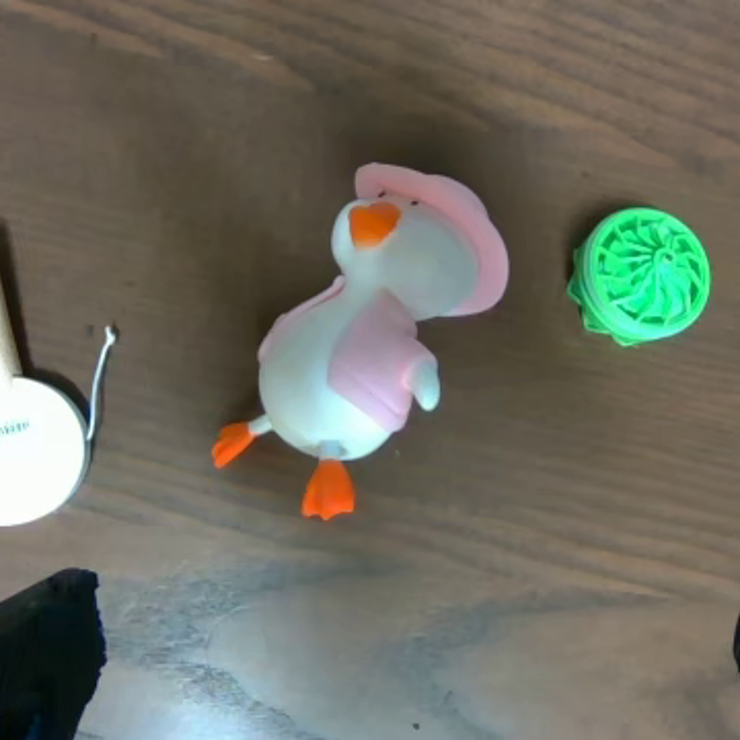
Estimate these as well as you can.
1. If this photo were rotated 180 degrees, which would then sit nearer the top edge, the duck toy or the pink hat?
1: the duck toy
2: the pink hat
1
2. If x increases rightward in the image, is the image x of the green disc minus the image x of the duck toy positive or negative?
1: negative
2: positive
2
3. Which way, left or right, would the green disc travel in the picture if someone kicked it straight at the pink hat?
1: right
2: left
2
